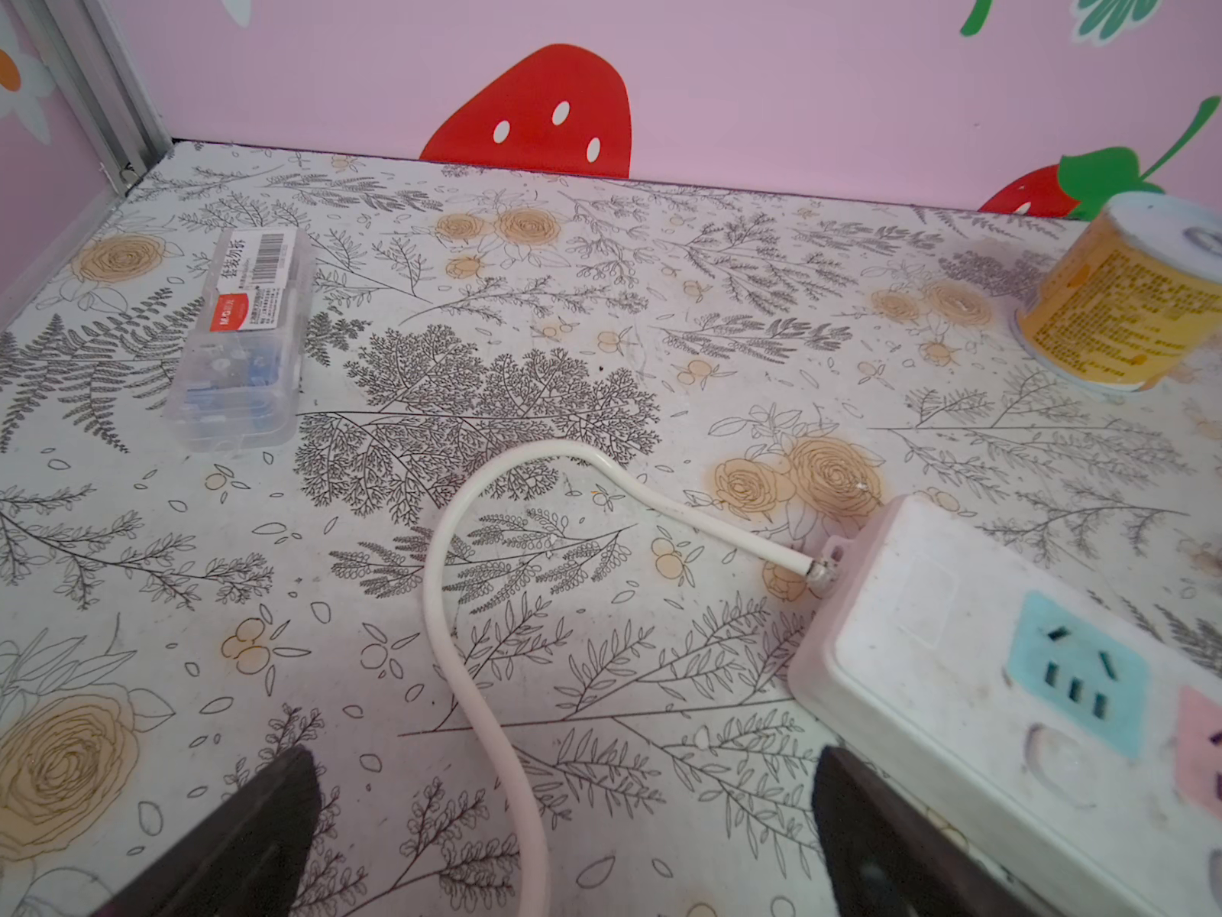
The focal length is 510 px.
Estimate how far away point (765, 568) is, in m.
0.195
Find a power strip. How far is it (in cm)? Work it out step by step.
Position in the image: (1032, 715)
Opposite edges: (1004, 867), (1145, 636)
Size in the image = sqrt((1145 - 1004)^2 + (867 - 636)^2) = 271 px
Physical size ≈ 8.0 cm
Depth = focal length * physical size / size in the image = 510 * 8.0 / 271 = 15.1 cm
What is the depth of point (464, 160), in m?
0.386
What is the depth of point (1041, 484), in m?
0.229
